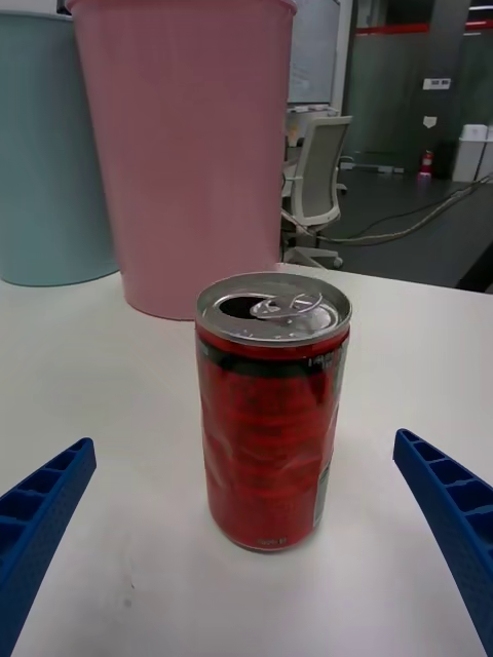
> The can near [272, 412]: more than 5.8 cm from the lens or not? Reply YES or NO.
YES
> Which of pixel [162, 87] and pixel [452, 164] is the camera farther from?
Pixel [452, 164]
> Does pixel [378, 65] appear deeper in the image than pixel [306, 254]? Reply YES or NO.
YES
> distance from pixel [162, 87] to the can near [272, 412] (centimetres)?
About 23 cm
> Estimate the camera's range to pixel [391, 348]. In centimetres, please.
About 30 cm
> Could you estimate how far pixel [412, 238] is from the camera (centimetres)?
About 334 cm
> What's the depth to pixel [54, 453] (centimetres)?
About 21 cm
